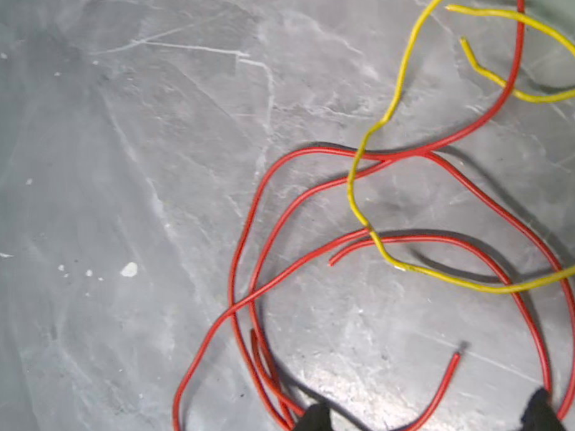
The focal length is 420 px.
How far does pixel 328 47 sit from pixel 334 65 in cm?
1.1

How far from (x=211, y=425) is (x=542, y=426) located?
20.8 cm

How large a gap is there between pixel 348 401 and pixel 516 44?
6.65 inches

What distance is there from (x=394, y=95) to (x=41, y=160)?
0.907ft

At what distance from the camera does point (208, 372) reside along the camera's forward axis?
0.257m

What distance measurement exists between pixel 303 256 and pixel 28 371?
0.236 meters

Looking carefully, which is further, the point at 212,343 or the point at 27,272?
the point at 27,272

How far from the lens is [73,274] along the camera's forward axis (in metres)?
0.332

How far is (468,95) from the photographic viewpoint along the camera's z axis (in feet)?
0.579

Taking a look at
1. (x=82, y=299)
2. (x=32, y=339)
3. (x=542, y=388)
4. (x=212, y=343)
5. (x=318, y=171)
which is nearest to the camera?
(x=542, y=388)

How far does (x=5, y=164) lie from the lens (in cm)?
39.0

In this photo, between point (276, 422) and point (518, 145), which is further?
point (276, 422)

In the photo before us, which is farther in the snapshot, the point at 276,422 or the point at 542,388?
the point at 276,422

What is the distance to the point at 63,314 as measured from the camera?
33.4 cm

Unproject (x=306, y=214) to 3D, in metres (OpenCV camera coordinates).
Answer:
(0.012, -0.001, 0.226)

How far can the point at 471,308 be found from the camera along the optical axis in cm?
17.1

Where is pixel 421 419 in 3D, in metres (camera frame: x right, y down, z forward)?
(0.059, 0.083, 0.180)

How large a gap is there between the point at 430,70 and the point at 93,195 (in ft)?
0.782

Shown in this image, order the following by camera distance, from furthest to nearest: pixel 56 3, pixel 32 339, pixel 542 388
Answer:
pixel 56 3 > pixel 32 339 > pixel 542 388

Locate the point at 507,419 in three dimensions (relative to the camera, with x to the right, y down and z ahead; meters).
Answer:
(0.090, 0.079, 0.159)

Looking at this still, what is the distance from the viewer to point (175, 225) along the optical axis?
281 millimetres

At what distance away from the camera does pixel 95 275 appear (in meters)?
0.319

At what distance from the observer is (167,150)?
0.290 m
